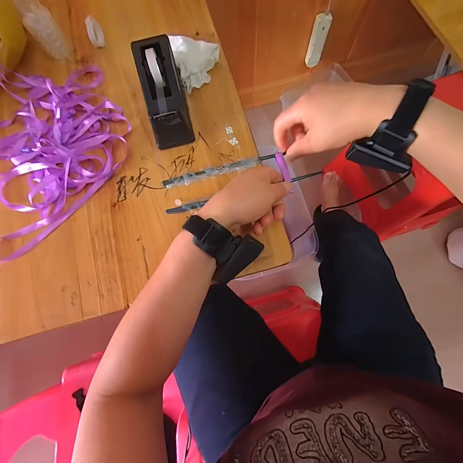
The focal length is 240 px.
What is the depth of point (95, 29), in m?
0.42
